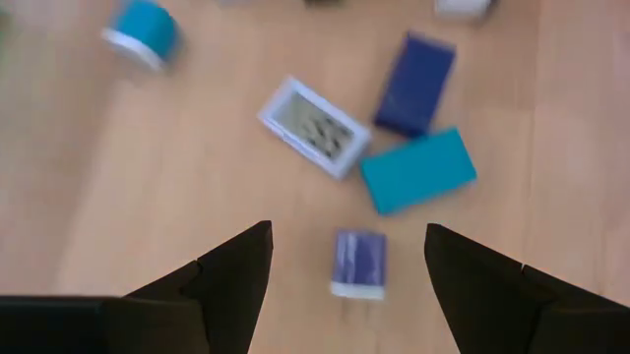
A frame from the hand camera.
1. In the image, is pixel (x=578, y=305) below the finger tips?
Yes.
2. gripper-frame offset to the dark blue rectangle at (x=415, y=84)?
Shift 5.1 cm to the right, 4.4 cm up and 11.0 cm forward.
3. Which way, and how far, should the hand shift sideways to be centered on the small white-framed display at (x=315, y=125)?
Close to 1.2 cm to the left.
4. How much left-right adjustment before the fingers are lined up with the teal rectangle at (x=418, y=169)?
Probably 4.9 cm to the right.
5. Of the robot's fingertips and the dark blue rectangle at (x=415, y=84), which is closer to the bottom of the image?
The robot's fingertips are nearer the bottom of the image than the dark blue rectangle at (x=415, y=84).
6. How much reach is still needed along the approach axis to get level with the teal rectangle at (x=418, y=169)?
Around 8.2 cm to go.
